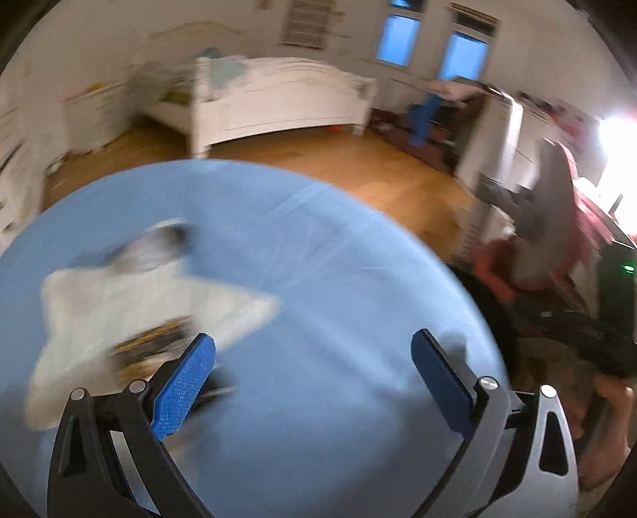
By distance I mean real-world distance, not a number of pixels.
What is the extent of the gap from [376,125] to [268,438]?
10.758 feet

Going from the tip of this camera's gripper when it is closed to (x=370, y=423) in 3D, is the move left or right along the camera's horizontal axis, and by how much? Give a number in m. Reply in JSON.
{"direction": "right", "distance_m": 0.036}

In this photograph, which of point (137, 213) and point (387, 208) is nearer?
point (137, 213)

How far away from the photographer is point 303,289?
0.186m

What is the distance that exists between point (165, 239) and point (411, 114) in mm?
2746

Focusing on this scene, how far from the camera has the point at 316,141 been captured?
6.414 ft

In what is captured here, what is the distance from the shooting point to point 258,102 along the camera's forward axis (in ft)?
4.255

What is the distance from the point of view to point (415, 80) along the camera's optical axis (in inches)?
91.96

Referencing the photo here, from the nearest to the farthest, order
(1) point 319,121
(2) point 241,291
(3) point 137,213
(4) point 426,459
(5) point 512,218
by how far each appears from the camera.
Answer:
1. (4) point 426,459
2. (2) point 241,291
3. (3) point 137,213
4. (5) point 512,218
5. (1) point 319,121

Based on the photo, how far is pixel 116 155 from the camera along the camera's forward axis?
4.378ft

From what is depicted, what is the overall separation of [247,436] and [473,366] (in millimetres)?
171

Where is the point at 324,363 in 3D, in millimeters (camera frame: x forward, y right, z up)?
(151, 8, -63)

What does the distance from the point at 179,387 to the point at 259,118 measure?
1719mm

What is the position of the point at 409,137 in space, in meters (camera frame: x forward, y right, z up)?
(2.248, 1.049, 1.400)

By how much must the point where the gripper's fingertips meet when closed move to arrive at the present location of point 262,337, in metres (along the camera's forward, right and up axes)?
(0.024, -0.032, -0.012)

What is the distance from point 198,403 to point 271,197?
0.668 ft

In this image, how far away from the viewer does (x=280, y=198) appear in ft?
0.822

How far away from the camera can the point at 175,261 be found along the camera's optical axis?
0.581ft

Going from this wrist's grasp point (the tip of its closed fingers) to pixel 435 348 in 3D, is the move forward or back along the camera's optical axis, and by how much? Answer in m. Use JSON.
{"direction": "back", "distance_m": 0.047}

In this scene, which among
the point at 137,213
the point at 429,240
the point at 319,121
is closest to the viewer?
the point at 137,213

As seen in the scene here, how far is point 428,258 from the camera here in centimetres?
23.0

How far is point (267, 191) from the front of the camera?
255 mm

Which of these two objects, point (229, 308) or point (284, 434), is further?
point (229, 308)

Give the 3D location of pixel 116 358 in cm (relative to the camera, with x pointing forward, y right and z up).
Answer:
(11.4, -12.8, -6.0)

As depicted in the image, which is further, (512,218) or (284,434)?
(512,218)

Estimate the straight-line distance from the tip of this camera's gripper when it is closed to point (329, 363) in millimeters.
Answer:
37

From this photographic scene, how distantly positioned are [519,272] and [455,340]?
523mm
